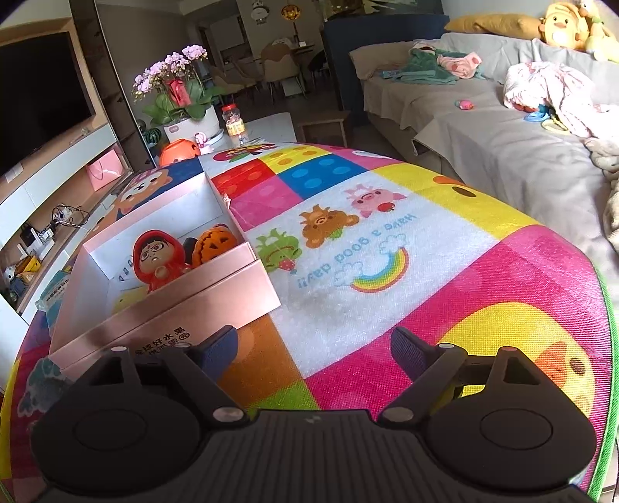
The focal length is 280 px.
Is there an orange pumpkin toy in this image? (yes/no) yes
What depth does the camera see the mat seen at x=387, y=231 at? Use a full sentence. From the viewpoint of this photo, the mat seen at x=387, y=231 is 262mm away.
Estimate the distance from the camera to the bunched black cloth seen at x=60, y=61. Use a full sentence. I don't see any bunched black cloth in this image.
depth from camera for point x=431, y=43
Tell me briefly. The estimated depth of point x=431, y=43 from the camera is 1369mm.
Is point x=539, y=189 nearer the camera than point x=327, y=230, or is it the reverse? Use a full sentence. Looking at point x=539, y=189 and point x=327, y=230, the camera sits closer to point x=327, y=230.
